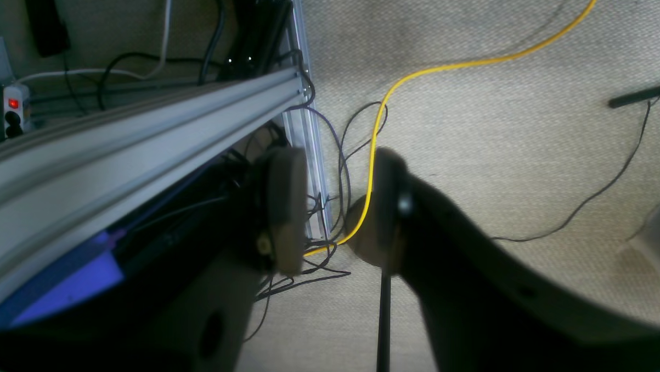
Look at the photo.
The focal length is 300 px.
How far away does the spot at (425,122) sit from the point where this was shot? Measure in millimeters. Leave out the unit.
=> 672
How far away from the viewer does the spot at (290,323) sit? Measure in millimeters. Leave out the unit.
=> 1038
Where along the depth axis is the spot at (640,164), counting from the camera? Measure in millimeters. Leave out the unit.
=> 619
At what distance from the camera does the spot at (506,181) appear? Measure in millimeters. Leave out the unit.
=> 690
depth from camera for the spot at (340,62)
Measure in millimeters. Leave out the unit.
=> 660
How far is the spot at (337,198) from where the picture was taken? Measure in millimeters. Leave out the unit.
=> 804
